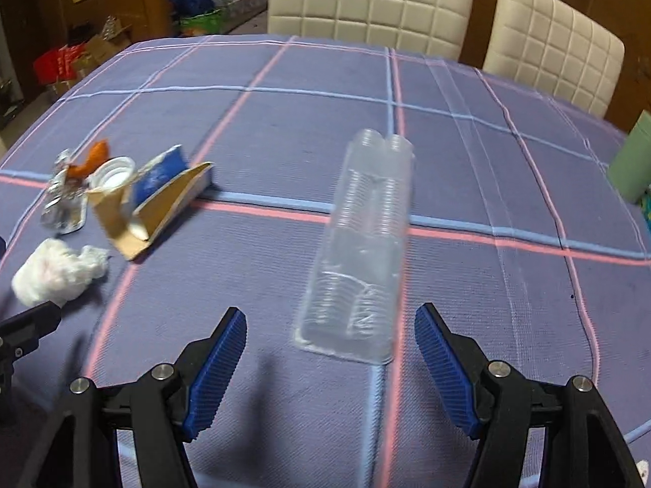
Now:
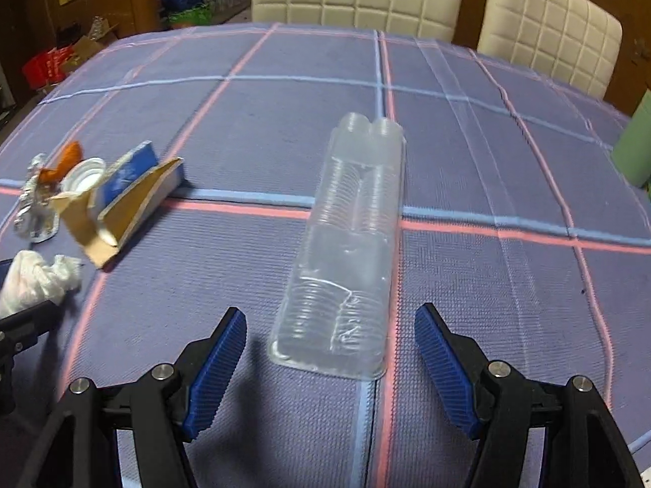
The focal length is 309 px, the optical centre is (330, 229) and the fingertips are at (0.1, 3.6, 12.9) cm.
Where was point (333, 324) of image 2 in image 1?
[350, 312]
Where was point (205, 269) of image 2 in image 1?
[233, 264]
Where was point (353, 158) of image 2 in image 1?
[368, 170]
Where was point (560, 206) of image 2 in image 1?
[554, 218]
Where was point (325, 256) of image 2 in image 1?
[343, 255]
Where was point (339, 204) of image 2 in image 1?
[356, 210]
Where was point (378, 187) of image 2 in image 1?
[390, 196]
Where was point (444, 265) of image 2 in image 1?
[446, 268]
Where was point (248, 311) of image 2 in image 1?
[271, 304]
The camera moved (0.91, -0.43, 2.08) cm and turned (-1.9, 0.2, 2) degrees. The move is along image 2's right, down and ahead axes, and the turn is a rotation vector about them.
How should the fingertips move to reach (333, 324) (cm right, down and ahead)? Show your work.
Same point in image 1: (350, 312)
Lens distortion: small
With the camera's turn undone = (350, 312) rotated by (1.9, -0.2, -2) degrees = (351, 300)
Shift in y = 300 - 324 = -24 px
Pixels from centre = 300 - 229 = 71 px
Depth = (focal length * move down - pixels from centre * move ahead) / shift = (309 * (-0.43) - 71 * 2.08) / (-24) = (-132.87 - 147.68) / (-24) = -280.55 / (-24) = 11.7 cm
Right of the camera = (x - centre x) * depth / focal length = (333 - 330) * 11.7 / 309 = 0.1 cm
Down from the camera = (y - centre y) * depth / focal length = (324 - 229) * 11.7 / 309 = 3.6 cm
From the fingertips = (right, down, depth) - fingertips = (0.1, 3.6, 11.7) - (0.1, 3.6, 12.9) = (0.0, 0.0, -1.2) cm
Between the fingers? yes
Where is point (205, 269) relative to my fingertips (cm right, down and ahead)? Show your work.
Same point in image 1: (233, 264)
Lens distortion: too large to triangulate
Depth: about 15.1 cm
Right of the camera: about -6.5 cm
Down from the camera: about 2.1 cm
From the fingertips = (right, down, depth) - fingertips = (-6.5, 2.1, 15.1) - (0.1, 3.6, 12.9) = (-6.6, -1.5, 2.2) cm
Between the fingers? no
